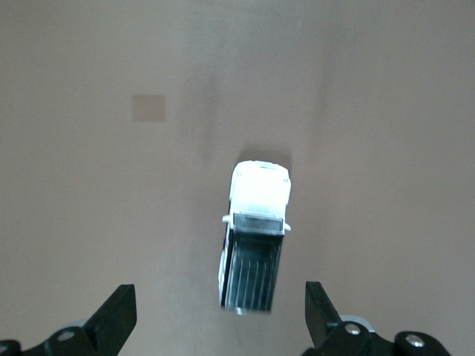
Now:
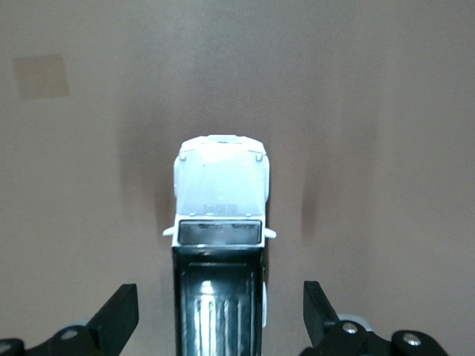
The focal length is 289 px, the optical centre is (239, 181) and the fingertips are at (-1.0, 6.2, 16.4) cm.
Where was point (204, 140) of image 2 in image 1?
[252, 164]
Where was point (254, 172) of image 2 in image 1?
[281, 188]
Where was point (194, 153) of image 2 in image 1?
[247, 173]
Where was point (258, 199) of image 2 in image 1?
[282, 204]
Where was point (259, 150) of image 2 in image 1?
[286, 174]
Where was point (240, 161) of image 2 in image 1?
[273, 180]
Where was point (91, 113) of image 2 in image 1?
[178, 136]
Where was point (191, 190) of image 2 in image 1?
[242, 195]
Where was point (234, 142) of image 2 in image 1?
[271, 168]
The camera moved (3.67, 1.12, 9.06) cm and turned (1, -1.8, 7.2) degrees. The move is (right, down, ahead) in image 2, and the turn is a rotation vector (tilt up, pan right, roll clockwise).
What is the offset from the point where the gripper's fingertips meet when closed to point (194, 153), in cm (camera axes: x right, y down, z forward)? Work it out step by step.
In image 1: (247, 173)
Lens distortion: small
Without the rotation = (247, 173) rotated by (-1, 1.8, -7.2) degrees = (255, 177)
Disparity in x = 255 - 194 = 61 px
Pixels from centre = 255 - 239 = 16 px
Depth = (focal length * move right - pixels from centre * move ahead) / disparity = (289 * 3.67 - 16 * 9.06) / 61 = (1060.63 - 144.96) / 61 = 915.67 / 61 = 15.0 cm
Right of the camera = (x - centre x) * depth / focal length = (194 - 239) * 15.0 / 289 = -2.3 cm
Down from the camera = (y - centre y) * depth / focal length = (153 - 181) * 15.0 / 289 = -1.5 cm
Offset = (right, down, depth) - fingertips = (-2.3, -1.5, 15.0) - (-1.0, 6.2, 16.4) = (-1.3, -7.7, -1.4) cm
Between the fingers? no
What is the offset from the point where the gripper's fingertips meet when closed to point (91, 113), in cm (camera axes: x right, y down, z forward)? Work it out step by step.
In image 1: (178, 136)
Lens distortion: small
Without the rotation = (178, 136) rotated by (-1, 1.8, -7.2) degrees = (183, 149)
Disparity in x = 183 - 91 = 92 px
Pixels from centre = 183 - 239 = -56 px
Depth = (focal length * move right - pixels from centre * move ahead) / disparity = (289 * 3.67 - (-56) * 9.06) / 92 = (1060.63 - (-507.36)) / 92 = 1567.99 / 92 = 17.0 cm
Right of the camera = (x - centre x) * depth / focal length = (91 - 239) * 17.0 / 289 = -8.7 cm
Down from the camera = (y - centre y) * depth / focal length = (113 - 181) * 17.0 / 289 = -4.0 cm
Offset = (right, down, depth) - fingertips = (-8.7, -4.0, 17.0) - (-1.0, 6.2, 16.4) = (-7.7, -10.2, 0.6) cm
Between the fingers? no
